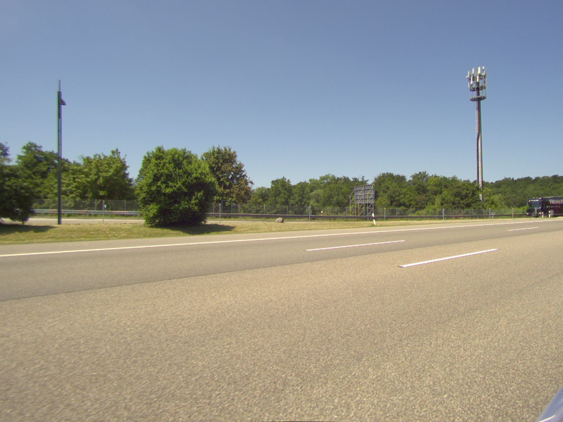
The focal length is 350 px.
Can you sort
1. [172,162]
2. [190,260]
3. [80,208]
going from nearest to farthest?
[190,260] < [172,162] < [80,208]

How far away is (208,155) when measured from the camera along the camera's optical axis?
4425cm

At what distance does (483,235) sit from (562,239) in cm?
328

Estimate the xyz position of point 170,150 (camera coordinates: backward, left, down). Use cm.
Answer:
(-2337, 728, -382)

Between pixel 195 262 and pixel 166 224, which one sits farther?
pixel 166 224

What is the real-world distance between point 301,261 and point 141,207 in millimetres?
18180

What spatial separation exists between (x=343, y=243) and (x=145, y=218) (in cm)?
1447

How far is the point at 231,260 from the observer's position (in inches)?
370

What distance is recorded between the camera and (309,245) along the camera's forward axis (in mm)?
12986

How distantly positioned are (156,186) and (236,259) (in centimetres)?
1489

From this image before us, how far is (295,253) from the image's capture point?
1086 centimetres

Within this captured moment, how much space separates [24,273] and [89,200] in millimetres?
36533

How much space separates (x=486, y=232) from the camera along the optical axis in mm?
19614

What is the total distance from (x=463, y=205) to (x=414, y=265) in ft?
195

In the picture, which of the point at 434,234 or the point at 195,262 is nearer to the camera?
the point at 195,262

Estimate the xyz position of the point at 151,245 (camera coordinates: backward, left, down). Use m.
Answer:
(-12.69, 4.59, 1.17)

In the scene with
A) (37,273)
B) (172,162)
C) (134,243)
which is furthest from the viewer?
(172,162)

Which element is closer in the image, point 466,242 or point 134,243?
point 134,243

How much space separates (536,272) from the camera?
304 inches

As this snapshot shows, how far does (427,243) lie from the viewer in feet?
45.1

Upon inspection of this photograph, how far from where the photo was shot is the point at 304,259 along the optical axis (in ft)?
31.7

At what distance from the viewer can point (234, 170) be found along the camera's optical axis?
4417cm

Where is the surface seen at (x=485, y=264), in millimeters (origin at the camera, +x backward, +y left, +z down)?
(-8805, -5283, 1340)
